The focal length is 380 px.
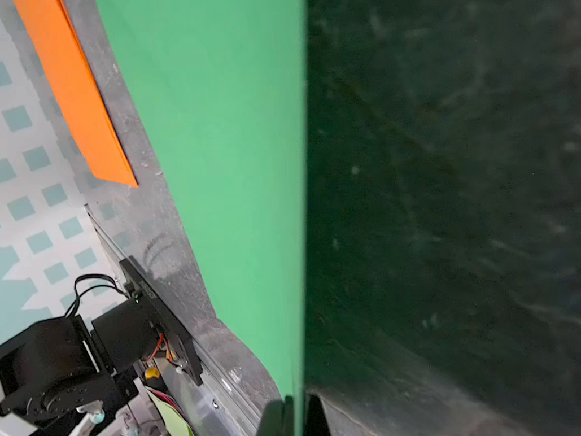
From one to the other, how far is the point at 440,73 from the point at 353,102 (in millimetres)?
21

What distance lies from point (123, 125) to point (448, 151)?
216 mm

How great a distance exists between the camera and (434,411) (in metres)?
0.10

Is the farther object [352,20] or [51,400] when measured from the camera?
[51,400]

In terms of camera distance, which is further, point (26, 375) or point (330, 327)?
point (26, 375)

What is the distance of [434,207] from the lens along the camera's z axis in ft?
0.25

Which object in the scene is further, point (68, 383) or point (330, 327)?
point (68, 383)

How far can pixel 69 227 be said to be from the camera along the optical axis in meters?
0.65

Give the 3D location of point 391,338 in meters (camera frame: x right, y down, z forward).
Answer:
(0.028, 0.031, 0.106)

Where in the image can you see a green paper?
[212, 121]

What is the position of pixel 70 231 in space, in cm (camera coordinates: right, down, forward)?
(-38.2, 2.2, 65.3)

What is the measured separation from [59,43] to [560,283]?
1.066ft

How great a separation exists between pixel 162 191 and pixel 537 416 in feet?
0.67

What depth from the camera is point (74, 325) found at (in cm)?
38.6

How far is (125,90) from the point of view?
20.0 cm

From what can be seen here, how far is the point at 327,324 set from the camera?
0.431 ft

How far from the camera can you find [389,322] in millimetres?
103

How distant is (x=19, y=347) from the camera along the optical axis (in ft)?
1.18
